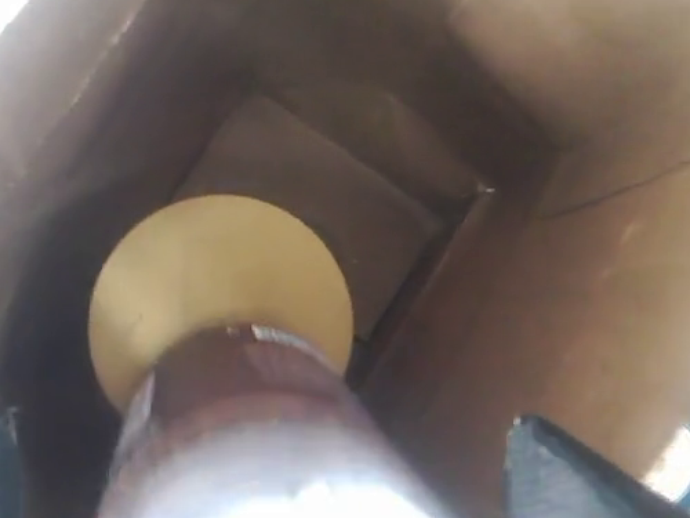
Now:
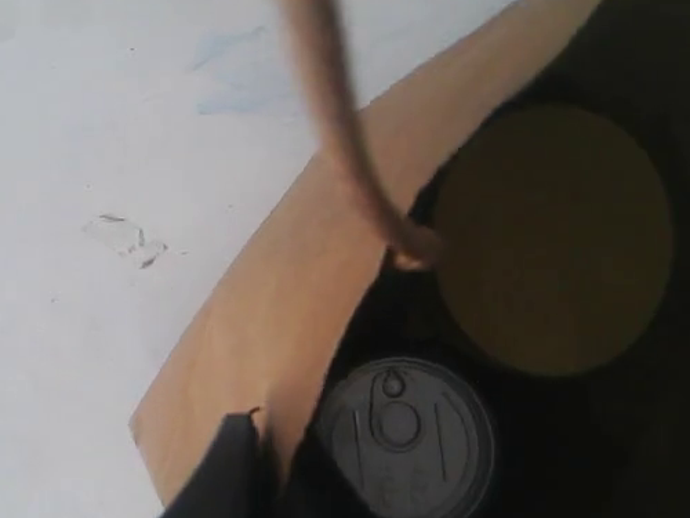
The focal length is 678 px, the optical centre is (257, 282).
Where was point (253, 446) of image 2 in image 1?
on the gripper
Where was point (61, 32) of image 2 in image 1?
out of view
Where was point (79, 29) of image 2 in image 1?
out of view
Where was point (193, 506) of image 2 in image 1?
on the gripper
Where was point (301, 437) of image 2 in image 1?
on the gripper
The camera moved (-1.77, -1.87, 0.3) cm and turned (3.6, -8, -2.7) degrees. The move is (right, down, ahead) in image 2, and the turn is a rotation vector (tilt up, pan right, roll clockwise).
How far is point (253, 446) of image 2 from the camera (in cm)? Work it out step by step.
Same point in image 1: it moves with the camera, so can't triangulate
Depth by eye ≈ 10.2 cm
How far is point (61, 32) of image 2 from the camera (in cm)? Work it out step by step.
Same point in image 1: out of view, so can't triangulate
Depth by eye ≈ 46.1 cm
